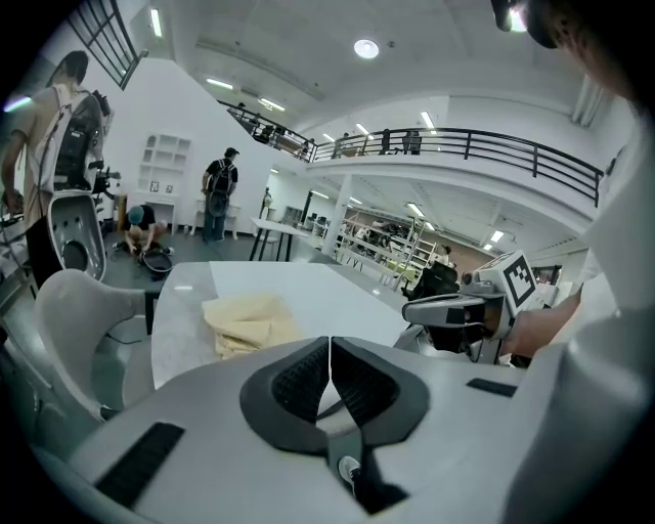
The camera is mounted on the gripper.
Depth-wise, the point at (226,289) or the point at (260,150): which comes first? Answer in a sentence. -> From the camera's viewpoint, the closer of the point at (226,289) and the point at (260,150) is the point at (226,289).
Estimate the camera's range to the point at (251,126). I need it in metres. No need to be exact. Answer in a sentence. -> The point at (251,126) has a depth from the camera of 3.9 metres.
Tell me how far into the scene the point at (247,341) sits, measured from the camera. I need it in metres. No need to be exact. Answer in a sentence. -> From the viewpoint of this photo, the point at (247,341) is 0.3 metres away.
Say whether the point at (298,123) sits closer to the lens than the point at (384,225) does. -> no
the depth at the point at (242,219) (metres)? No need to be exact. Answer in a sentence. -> The distance from the camera to the point at (242,219) is 3.5 metres.
